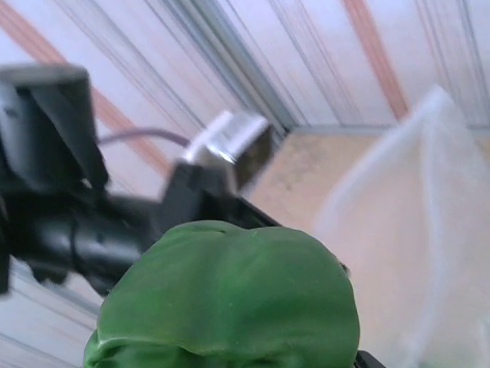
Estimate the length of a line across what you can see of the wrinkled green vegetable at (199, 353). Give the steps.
Physical size ≈ 5.3 cm
Edge pixels: (85, 353), (355, 353)
Size in the image = 355 - 85 = 270 px
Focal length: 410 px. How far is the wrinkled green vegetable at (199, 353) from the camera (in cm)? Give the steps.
Distance = focal length * physical size / size in the image = 410 * 5.3 / 270 = 8.0 cm
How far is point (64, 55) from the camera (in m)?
0.649
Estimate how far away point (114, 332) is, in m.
0.078
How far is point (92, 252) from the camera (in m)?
0.239
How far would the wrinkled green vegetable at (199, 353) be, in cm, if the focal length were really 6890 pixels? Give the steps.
Distance = focal length * physical size / size in the image = 6890 * 5.3 / 270 = 135.2 cm
